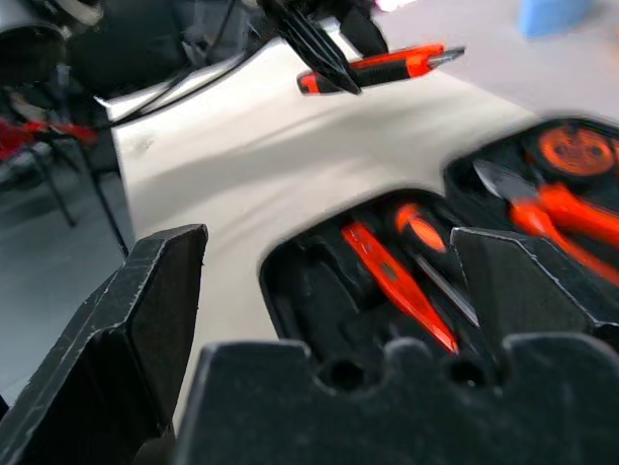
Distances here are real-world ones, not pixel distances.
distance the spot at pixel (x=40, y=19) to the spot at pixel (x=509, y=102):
39 cm
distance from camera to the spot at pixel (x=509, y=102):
39 cm
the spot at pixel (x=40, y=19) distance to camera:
27 cm
